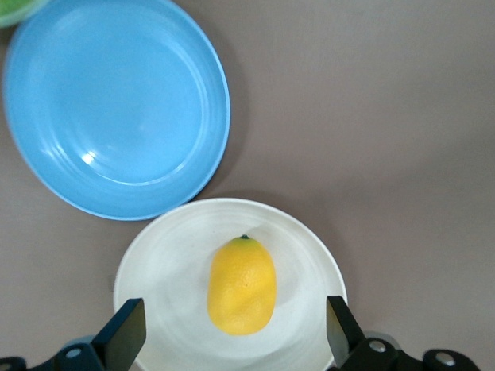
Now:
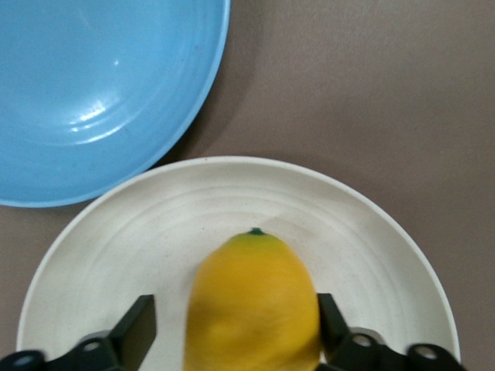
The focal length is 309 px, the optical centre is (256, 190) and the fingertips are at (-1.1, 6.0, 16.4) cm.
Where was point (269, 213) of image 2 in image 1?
[251, 224]
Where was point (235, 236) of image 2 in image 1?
[233, 239]
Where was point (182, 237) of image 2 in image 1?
[202, 236]
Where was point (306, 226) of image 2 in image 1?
[271, 232]
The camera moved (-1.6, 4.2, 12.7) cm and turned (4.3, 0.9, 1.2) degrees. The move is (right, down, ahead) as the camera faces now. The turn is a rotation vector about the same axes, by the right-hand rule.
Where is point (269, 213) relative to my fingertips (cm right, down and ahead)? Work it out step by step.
Match in image 1: (251, 224)
Lens distortion: small
Without the rotation = (251, 224) rotated by (-4.3, -0.9, -1.2) degrees = (247, 248)
Disparity in y = 248 − 213 = 35 px
Pixels from centre = 248 − 190 = 58 px
Depth = (focal length × move down − pixels from centre × move ahead) ÷ disparity = (309 × 4.2 − 58 × 12.7) ÷ 35 = (1297.8 − 736.6) ÷ 35 = 561.2 ÷ 35 = 16.0 cm
Right of the camera = (x − centre x) × depth ÷ focal length = (269 − 256) × 16.0 ÷ 309 = 0.7 cm
Down from the camera = (y − centre y) × depth ÷ focal length = (213 − 190) × 16.0 ÷ 309 = 1.2 cm
Offset = (right, down, depth) − fingertips = (0.7, 1.2, 16.0) − (-1.1, 6.0, 16.4) = (1.8, -4.8, -0.4) cm
Between the fingers? no
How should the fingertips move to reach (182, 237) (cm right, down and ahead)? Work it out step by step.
Match in image 1: (202, 236)
Lens distortion: small
Without the rotation = (202, 236) rotated by (-4.3, -0.9, -1.2) degrees = (197, 261)
Disparity in y = 261 − 237 = 24 px
Pixels from centre = 261 − 190 = 71 px
Depth = (focal length × move down − pixels from centre × move ahead) ÷ disparity = (309 × 4.2 − 71 × 12.7) ÷ 24 = (1297.8 − 901.7) ÷ 24 = 396.1 ÷ 24 = 16.5 cm
Right of the camera = (x − centre x) × depth ÷ focal length = (182 − 256) × 16.5 ÷ 309 = -4.0 cm
Down from the camera = (y − centre y) × depth ÷ focal length = (237 − 190) × 16.5 ÷ 309 = 2.5 cm
Offset = (right, down, depth) − fingertips = (-4.0, 2.5, 16.5) − (-1.1, 6.0, 16.4) = (-2.9, -3.5, 0.1) cm
Between the fingers? no
